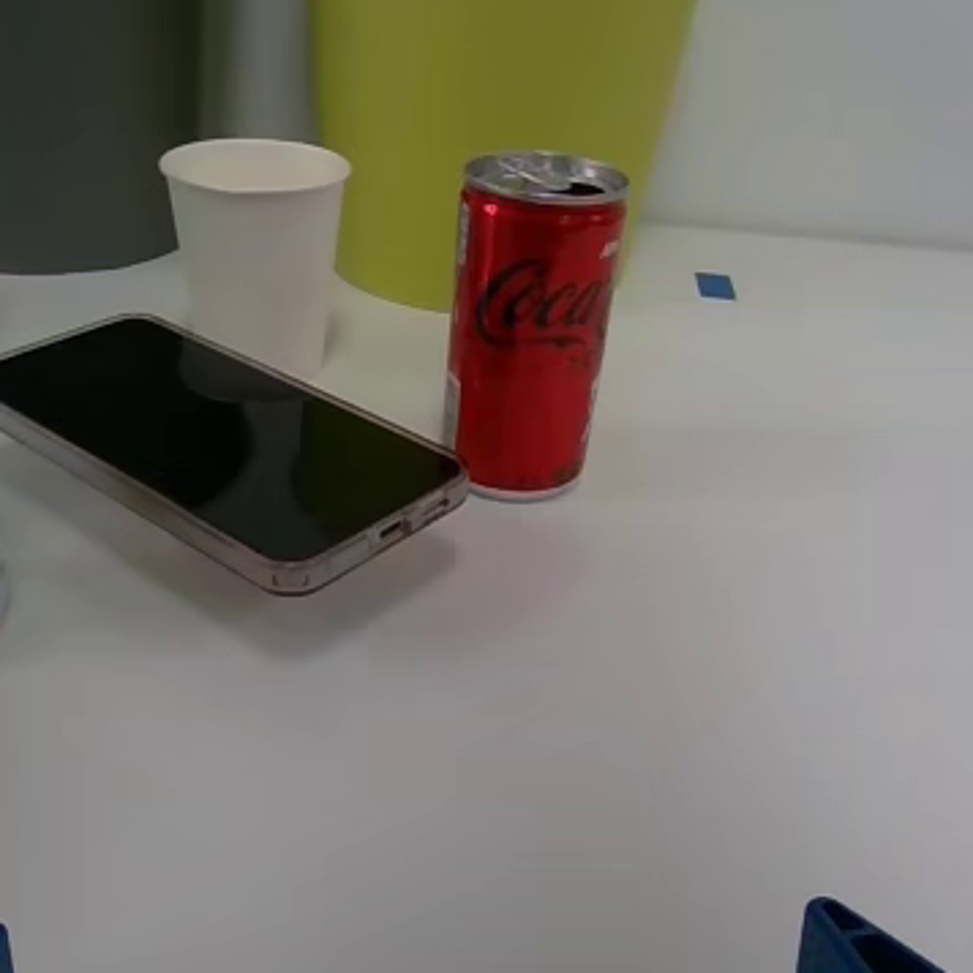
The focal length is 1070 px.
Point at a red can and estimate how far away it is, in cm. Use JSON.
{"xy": [535, 257], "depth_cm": 32.0}
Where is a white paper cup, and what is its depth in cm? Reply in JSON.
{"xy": [260, 243], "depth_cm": 39.2}
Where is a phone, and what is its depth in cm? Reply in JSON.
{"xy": [273, 481], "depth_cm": 30.3}
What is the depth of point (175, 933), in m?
0.226
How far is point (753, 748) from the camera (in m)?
0.284
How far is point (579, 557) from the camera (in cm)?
35.1
